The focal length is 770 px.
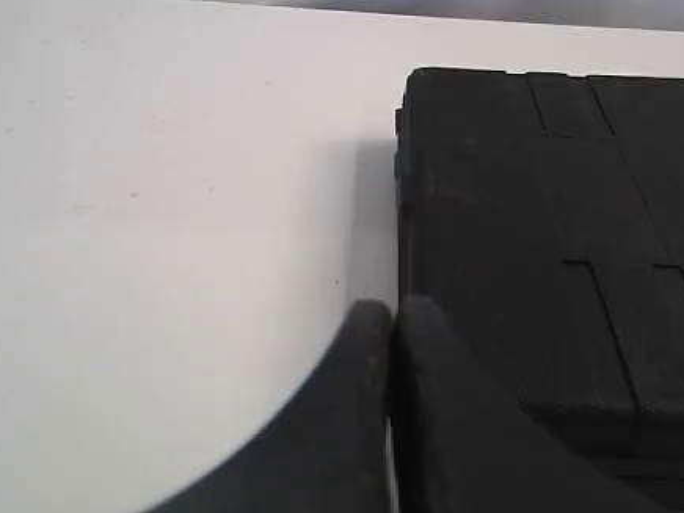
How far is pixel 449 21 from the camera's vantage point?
0.641 meters

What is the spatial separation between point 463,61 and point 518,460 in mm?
542

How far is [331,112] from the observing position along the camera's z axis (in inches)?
20.57

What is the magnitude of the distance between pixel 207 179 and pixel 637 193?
0.798 ft

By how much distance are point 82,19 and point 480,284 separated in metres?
0.467

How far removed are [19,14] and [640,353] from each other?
56.5 cm

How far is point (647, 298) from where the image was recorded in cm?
29.8

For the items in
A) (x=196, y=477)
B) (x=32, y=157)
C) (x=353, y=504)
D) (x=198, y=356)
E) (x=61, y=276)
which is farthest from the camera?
(x=32, y=157)

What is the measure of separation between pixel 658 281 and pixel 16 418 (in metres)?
0.264

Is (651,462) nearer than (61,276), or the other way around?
(651,462)

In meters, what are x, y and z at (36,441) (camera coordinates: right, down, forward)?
(-0.119, 0.072, 0.323)

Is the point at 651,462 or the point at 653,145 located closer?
the point at 651,462

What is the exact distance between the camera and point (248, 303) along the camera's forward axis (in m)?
0.381

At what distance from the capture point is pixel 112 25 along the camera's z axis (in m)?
0.622

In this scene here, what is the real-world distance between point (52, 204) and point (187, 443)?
186mm

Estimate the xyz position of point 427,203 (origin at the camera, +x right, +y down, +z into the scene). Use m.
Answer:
(0.038, -0.024, 0.345)

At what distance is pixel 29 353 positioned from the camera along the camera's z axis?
0.358 meters

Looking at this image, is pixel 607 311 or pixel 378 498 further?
pixel 607 311

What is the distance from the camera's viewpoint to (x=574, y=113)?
41.0 cm

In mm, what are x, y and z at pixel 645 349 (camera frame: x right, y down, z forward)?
(109, 33, 278)

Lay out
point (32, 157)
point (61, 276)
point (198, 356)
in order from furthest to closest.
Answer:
point (32, 157) → point (61, 276) → point (198, 356)

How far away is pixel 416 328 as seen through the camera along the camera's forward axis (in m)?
0.105

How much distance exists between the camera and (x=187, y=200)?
1.458 feet
